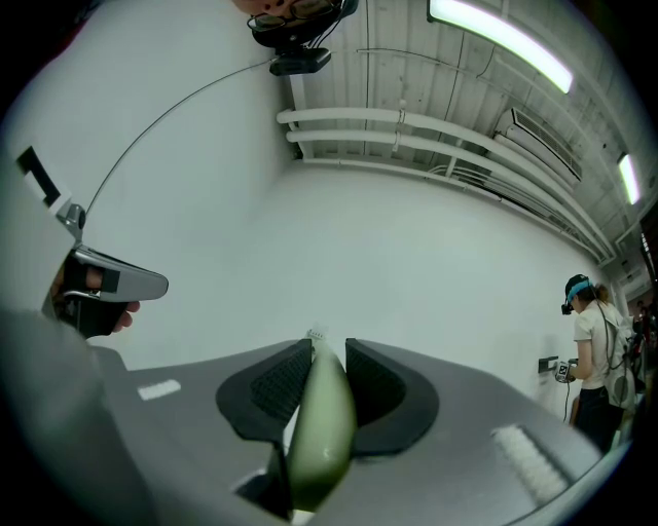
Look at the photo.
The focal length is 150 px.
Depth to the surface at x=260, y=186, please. 1070 mm
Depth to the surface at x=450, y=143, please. 1028 mm
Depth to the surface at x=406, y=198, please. 1054 mm
